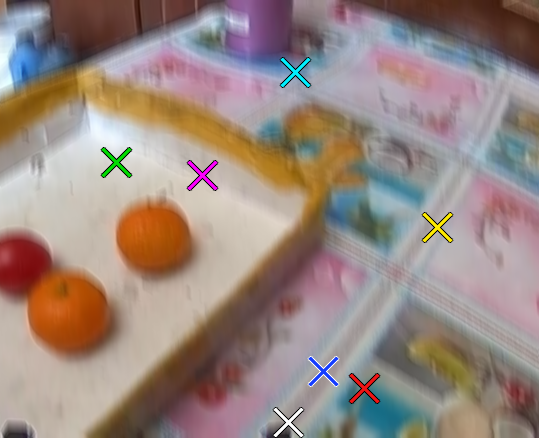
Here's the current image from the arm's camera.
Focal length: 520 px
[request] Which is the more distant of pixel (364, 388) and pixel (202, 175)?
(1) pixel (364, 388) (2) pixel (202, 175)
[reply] 2
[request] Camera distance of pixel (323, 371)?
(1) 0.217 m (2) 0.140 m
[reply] 1
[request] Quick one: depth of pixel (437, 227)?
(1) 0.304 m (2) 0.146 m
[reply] 1
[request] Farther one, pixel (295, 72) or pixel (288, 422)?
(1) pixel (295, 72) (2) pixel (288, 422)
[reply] 1
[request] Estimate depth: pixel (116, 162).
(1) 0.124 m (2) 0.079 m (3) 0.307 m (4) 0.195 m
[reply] 3
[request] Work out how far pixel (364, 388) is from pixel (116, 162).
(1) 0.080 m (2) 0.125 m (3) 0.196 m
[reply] 3
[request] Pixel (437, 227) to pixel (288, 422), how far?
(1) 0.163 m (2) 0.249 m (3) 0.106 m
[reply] 1
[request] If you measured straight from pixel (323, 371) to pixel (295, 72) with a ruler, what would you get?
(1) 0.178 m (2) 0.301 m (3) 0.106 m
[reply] 2
